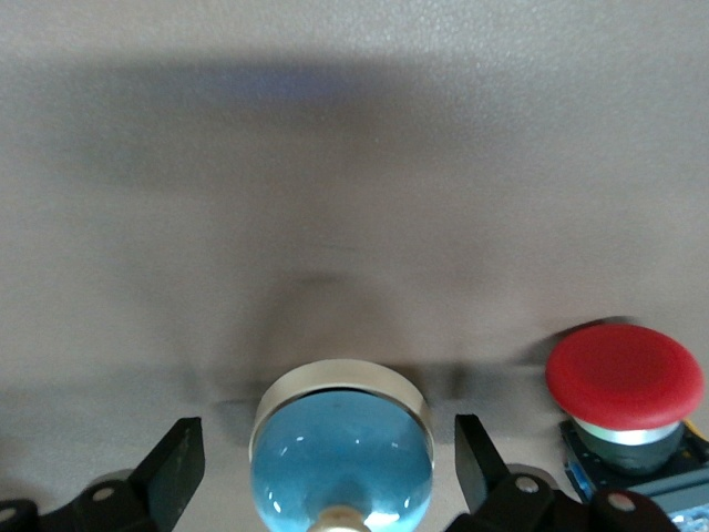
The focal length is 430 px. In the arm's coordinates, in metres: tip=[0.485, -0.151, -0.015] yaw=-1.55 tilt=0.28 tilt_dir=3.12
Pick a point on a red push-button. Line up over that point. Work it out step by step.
Red push-button: at (626, 378)
Spot straight below the gripper: (328, 423)
Offset right in the picture ≈ 0.084 m
Offset up in the picture ≈ 0.046 m
Picture right, in the arm's axes = (cos(yaw), sin(yaw)) = (cos(-1.55), sin(-1.55)) = (0.021, -1.000)
Picture up, in the arm's axes = (-sin(yaw), cos(yaw)) = (1.000, 0.021)
Move = offset right · picture right + offset up · picture up = 0.084 · (0.021, -1.000) + 0.046 · (1.000, 0.021) = (0.048, -0.083) m
New position = tip + move = (0.485, -0.151) + (0.048, -0.083) = (0.533, -0.234) m
Length of the move = √(0.048² + (-0.083)²) = 0.096 m
Already lined up (within 0.02 m)? 0.096 ≥ 0.02, so no
